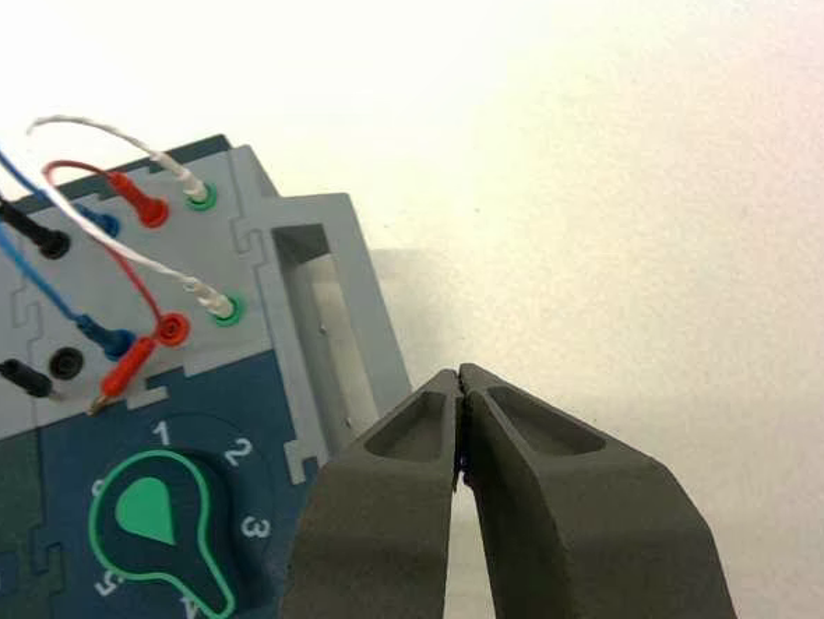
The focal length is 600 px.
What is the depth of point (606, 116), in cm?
36.4
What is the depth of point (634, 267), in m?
0.330
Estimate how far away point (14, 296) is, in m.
0.255
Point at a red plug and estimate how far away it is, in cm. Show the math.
Pixel: (151, 207)
Endpoints: (121, 173), (162, 223)
Size in pixels = √((162 − 121)² + (223 − 173)²) = 65 px
True size ≈ 2.9 cm
Depth = focal length × true size ÷ size in pixels = 600 × 2.9 ÷ 65 = 26.8 cm
